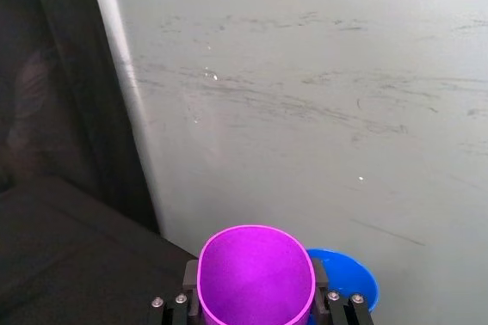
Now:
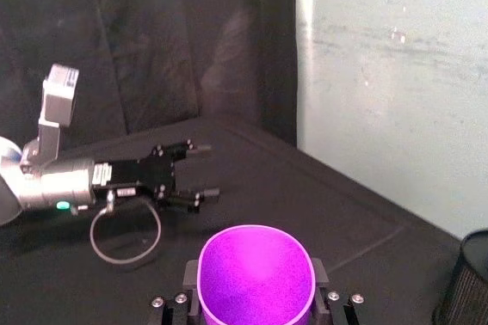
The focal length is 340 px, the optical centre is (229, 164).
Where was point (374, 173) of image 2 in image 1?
[224, 209]
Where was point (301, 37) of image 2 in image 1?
[125, 76]
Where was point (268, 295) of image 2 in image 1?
moved
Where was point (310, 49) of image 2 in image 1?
[136, 88]
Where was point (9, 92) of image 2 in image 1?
out of view
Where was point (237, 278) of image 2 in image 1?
moved
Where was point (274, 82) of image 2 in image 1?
[102, 130]
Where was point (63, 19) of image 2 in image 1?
out of view
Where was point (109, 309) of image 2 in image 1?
out of view
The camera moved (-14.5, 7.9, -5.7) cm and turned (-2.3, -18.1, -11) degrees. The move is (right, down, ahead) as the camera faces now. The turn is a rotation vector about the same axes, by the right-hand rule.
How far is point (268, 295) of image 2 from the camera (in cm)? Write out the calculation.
Same point in image 1: it moved, so can't triangulate
Estimated depth ≈ 16.9 cm
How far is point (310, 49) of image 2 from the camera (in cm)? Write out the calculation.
Same point in image 1: (136, 88)
Lens distortion: small
Without the rotation = (136, 88) rotated by (2.3, 18.1, 11) degrees = (262, 70)
Disparity in x = 262 − 310 = -48 px
Pixels from centre = 262 − 229 = 33 px
Depth = (focal length × move right − pixels from centre × move ahead) / disparity = (340 × (-14.5) − 33 × (-5.7)) / (-48) = (-4930 − (-188.1)) / (-48) = -4741.9 / (-48) = 98.8 cm
